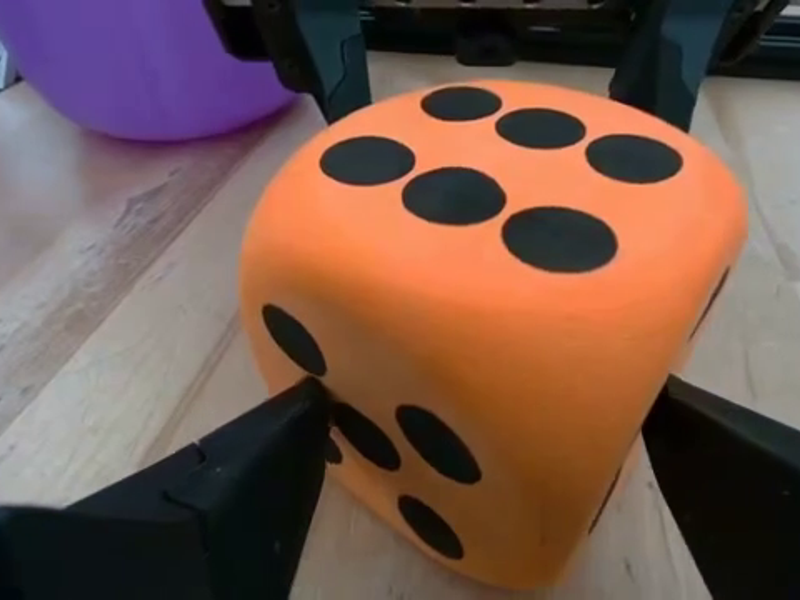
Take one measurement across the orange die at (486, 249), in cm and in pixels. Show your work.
True span ~ 9.8 cm
Edges: (356, 496), (571, 91)
Span in pixels = sqrt((571 - 356)**2 + (496 - 91)**2) = 459 px
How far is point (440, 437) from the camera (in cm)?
8.1
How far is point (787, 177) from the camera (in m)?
0.254
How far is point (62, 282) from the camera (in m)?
0.195
